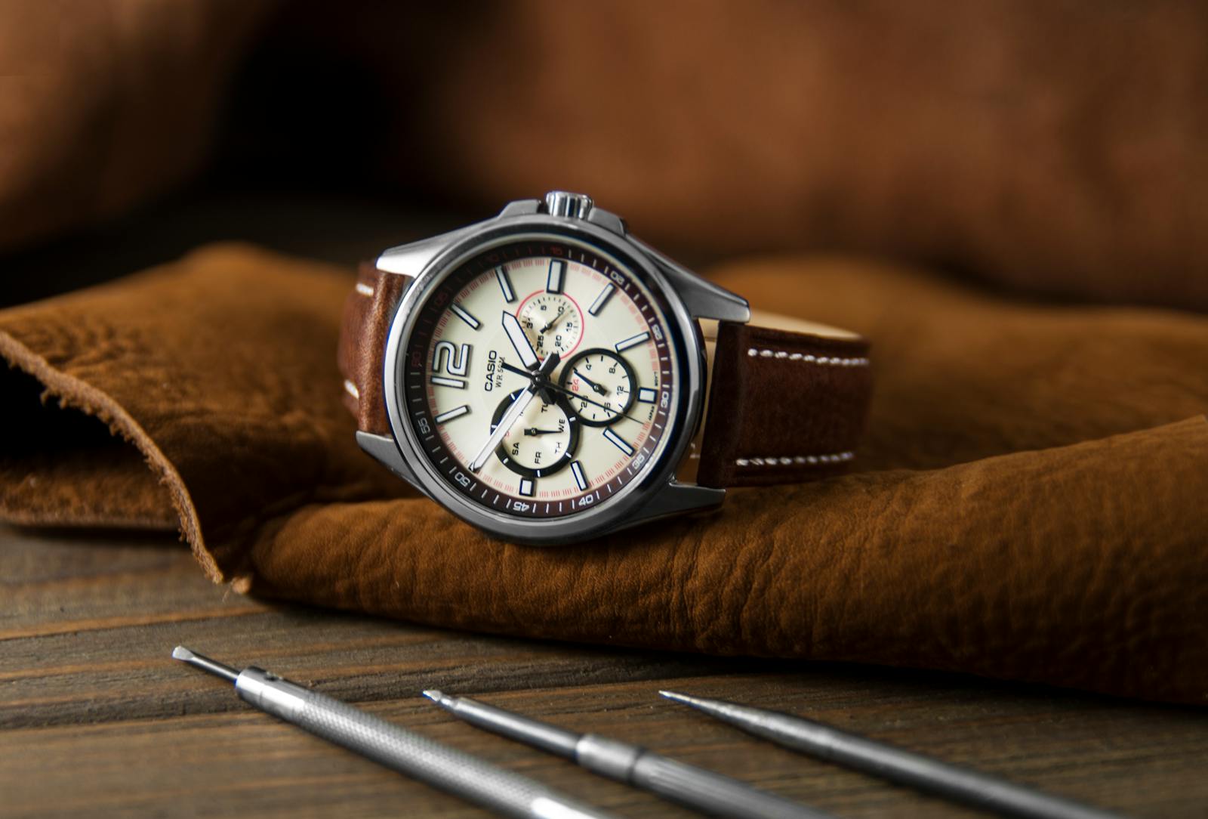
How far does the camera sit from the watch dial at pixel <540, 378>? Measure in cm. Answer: roughly 21.0 cm
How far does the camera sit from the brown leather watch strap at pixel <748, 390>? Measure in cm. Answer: roughly 21.2 cm
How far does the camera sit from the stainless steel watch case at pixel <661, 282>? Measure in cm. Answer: roughly 20.5 cm
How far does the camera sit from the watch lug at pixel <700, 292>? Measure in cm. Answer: roughly 20.7 cm
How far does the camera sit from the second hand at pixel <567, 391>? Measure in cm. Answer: roughly 21.0 cm
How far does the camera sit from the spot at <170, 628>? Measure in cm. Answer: roughly 20.7 cm
